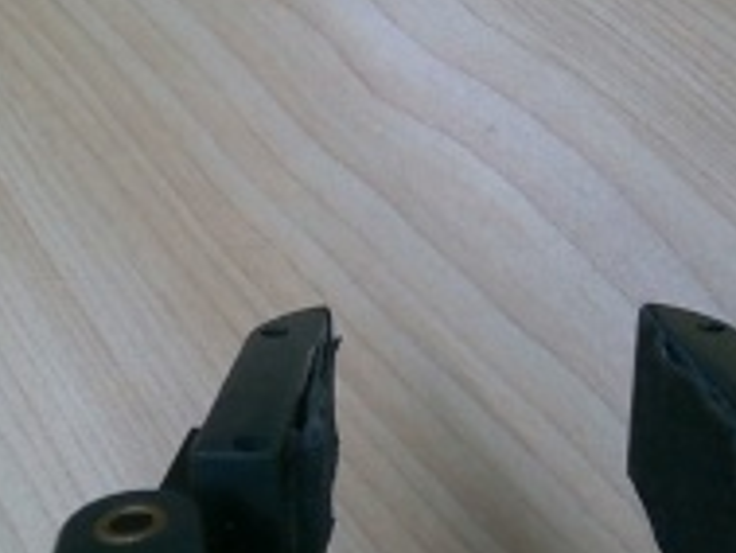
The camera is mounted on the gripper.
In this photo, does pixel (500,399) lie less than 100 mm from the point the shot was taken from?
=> no
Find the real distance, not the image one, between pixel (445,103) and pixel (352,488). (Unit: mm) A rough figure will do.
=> Somewhere around 77 mm.
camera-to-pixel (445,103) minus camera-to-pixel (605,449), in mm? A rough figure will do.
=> It's 28 mm deeper.
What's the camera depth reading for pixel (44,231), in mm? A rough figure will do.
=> It's about 166 mm away.
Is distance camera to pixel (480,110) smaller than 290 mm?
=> yes
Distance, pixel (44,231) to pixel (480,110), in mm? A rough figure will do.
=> I get 87 mm.
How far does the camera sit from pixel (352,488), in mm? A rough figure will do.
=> 142 mm, roughly.
